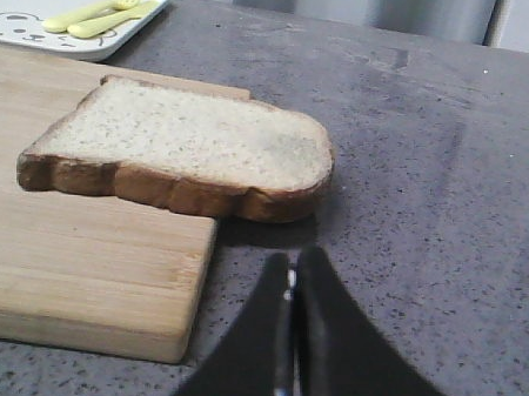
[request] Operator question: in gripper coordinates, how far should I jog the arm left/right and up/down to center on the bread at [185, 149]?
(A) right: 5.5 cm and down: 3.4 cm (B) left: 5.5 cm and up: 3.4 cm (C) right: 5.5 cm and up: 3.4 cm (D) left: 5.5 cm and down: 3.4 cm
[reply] D
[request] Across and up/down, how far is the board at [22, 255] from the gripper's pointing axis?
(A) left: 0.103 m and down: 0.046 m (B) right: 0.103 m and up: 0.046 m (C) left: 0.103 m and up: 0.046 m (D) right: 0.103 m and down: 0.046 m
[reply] A
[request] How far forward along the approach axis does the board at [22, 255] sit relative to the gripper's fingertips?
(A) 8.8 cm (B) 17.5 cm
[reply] A
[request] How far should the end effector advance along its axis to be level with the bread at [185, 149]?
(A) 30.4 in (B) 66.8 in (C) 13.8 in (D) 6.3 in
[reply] D
